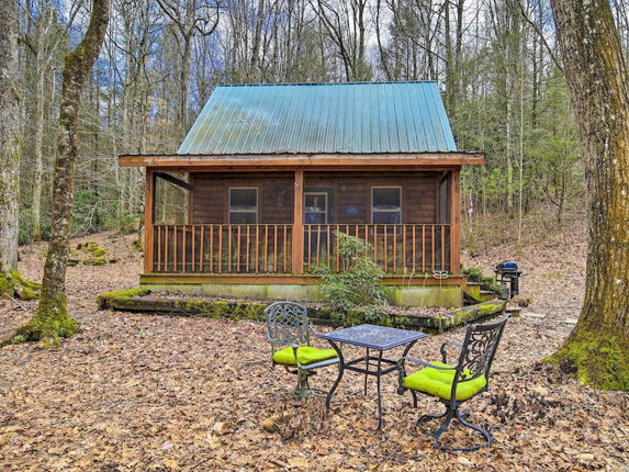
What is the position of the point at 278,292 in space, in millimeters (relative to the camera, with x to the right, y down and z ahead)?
(-712, 1133, 9276)

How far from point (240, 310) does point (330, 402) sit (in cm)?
421

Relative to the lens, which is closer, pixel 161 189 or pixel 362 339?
pixel 362 339

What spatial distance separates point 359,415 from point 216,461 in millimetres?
1340

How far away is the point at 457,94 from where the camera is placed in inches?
845

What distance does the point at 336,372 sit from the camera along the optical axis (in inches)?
213

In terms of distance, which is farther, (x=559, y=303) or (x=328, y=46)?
(x=328, y=46)

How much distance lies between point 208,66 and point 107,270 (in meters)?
14.6

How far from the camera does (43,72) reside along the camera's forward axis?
64.0ft

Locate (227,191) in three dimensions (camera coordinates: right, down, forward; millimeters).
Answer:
(-2221, -1149, 12062)

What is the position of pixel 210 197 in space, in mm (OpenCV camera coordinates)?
(-2669, -1005, 12070)

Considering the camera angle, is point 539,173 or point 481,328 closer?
point 481,328

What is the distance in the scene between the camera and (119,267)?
55.9 ft

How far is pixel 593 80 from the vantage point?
14.5ft

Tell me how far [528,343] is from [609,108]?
3.69 m

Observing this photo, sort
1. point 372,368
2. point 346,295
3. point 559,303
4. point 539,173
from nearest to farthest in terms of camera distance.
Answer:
point 372,368, point 346,295, point 559,303, point 539,173

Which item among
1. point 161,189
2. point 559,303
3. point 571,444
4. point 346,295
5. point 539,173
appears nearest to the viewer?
point 571,444

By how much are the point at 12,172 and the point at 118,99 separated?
59.2ft

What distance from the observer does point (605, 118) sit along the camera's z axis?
172 inches

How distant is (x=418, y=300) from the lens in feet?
29.0

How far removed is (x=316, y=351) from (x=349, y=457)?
136 centimetres

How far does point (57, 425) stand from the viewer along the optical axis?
3.84m

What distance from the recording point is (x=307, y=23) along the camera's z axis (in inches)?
980
